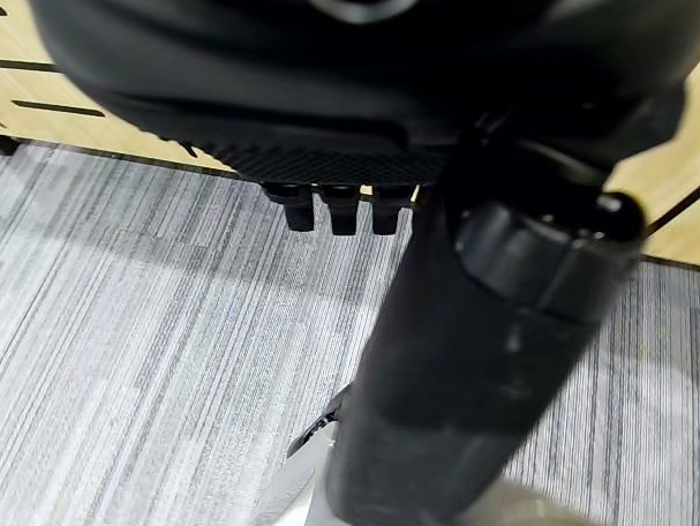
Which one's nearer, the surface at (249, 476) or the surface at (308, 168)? The surface at (308, 168)
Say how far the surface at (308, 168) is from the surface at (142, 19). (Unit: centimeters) 3.7 cm
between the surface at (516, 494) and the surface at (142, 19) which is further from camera The surface at (516, 494)
